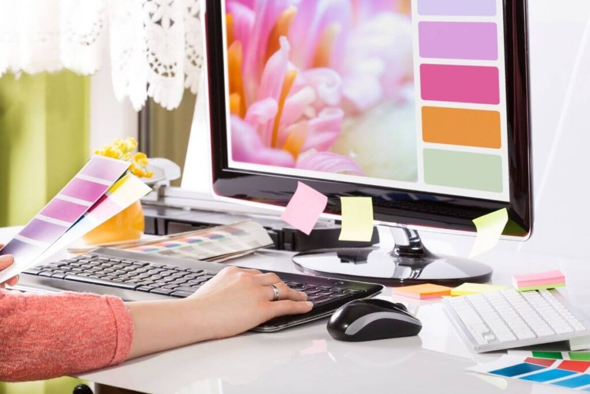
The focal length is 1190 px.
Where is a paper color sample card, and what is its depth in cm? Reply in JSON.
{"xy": [101, 212], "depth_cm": 128.8}
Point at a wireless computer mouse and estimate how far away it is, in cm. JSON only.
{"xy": [372, 321], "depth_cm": 121.6}
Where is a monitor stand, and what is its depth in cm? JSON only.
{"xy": [393, 264], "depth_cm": 152.9}
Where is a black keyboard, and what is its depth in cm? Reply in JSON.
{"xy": [182, 281], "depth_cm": 137.4}
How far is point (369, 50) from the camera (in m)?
1.470
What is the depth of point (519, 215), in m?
1.386
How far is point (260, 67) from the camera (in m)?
1.600
